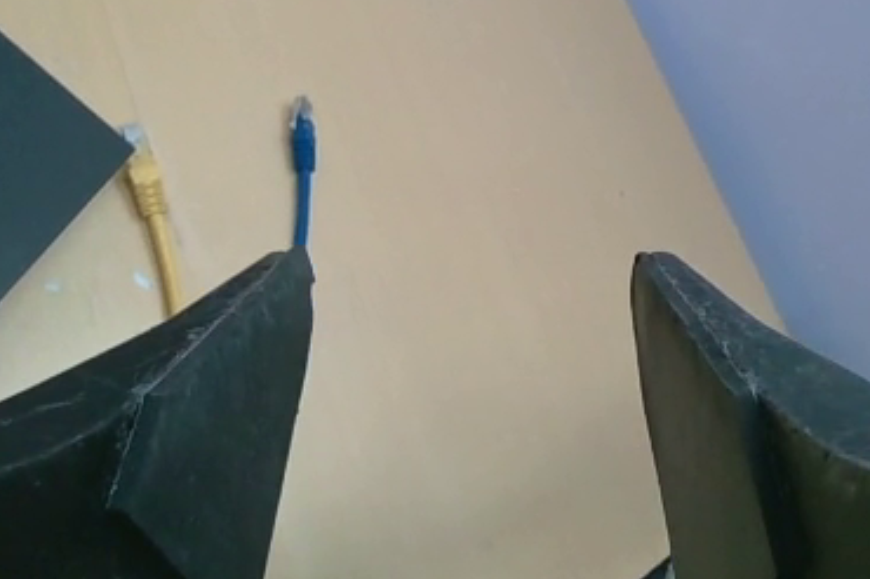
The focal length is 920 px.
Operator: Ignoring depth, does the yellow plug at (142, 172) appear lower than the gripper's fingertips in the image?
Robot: no
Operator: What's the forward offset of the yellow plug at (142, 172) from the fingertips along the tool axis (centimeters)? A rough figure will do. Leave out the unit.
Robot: 17
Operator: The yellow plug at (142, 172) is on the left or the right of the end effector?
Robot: left
